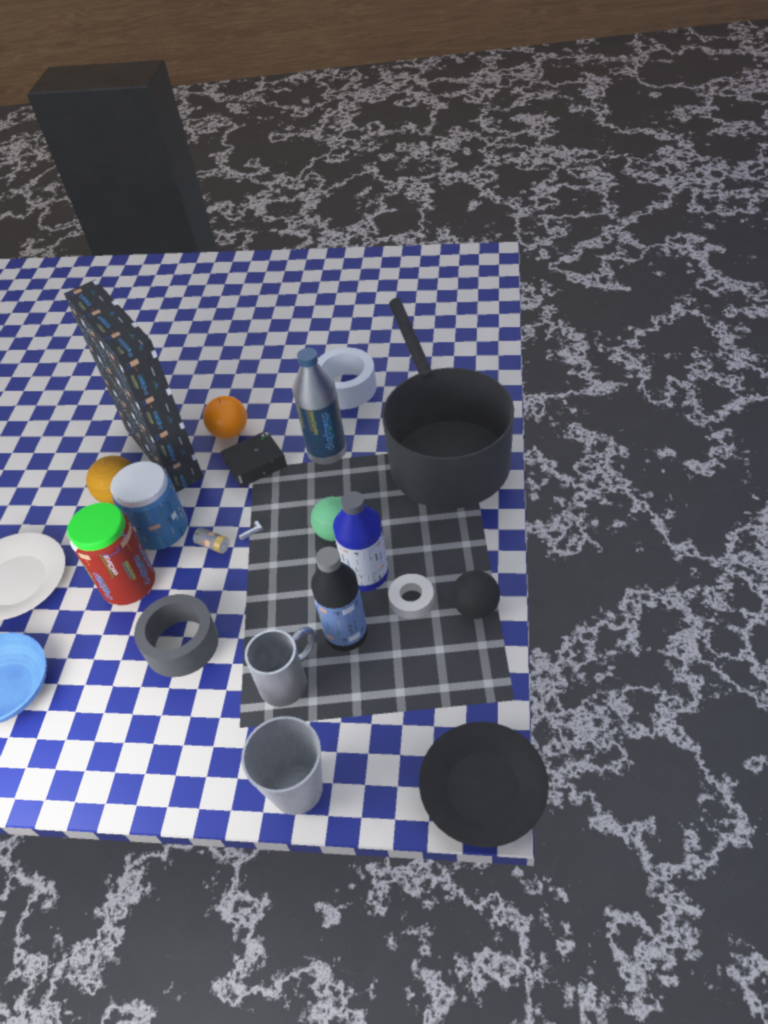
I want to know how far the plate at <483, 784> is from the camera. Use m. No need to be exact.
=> 1.0 meters.
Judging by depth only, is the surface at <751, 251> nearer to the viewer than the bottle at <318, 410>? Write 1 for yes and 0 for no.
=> 0
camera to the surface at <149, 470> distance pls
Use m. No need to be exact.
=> 1.2 meters.
